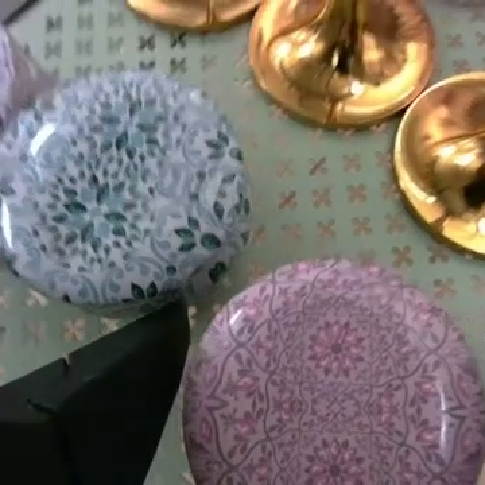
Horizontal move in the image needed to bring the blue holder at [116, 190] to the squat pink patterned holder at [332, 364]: right.
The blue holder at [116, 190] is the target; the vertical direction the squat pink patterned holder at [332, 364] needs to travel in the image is up.
